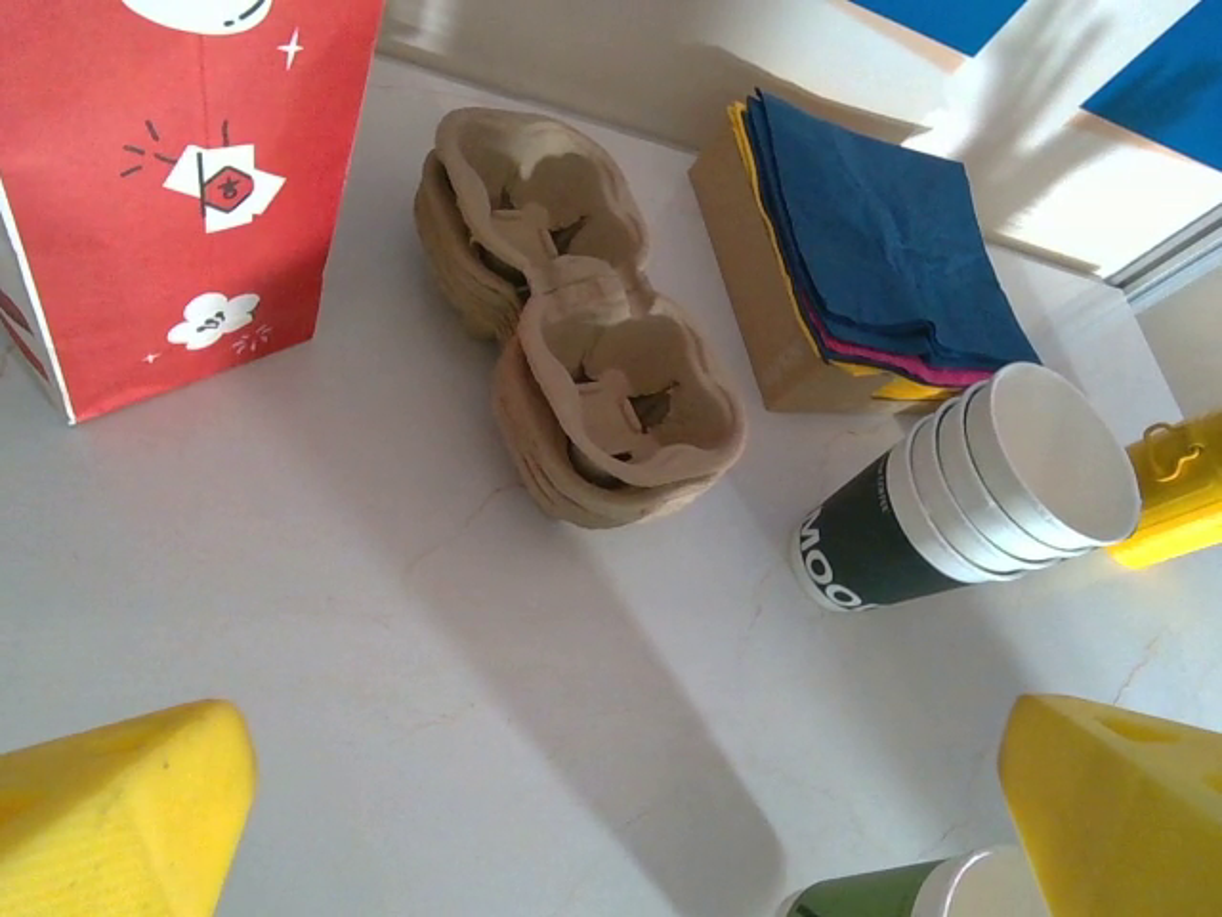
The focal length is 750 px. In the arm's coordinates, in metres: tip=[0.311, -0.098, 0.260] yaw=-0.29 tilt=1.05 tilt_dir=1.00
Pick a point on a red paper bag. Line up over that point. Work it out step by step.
Red paper bag: at (176, 132)
Going straight down, the gripper lands at: (345, 844)
Offset right in the picture ≈ -0.098 m
Offset up in the picture ≈ 0.172 m
Picture right, in the arm's axes = (cos(yaw), sin(yaw)) = (cos(-0.29), sin(-0.29)) = (0.958, -0.286)
Picture up, in the arm's axes = (-sin(yaw), cos(yaw)) = (0.286, 0.958)
Move = offset right * picture right + offset up * picture up = -0.098 * (0.958, -0.286) + 0.172 * (0.286, 0.958) = (-0.045, 0.193) m
New position = tip + move = (0.311, -0.098) + (-0.045, 0.193) = (0.266, 0.095) m
Distance to move = sqrt((-0.045)^2 + 0.193^2) = 0.198 m
Lined up before the move (within 0.02 m)? 0.198 >= 0.02, so no
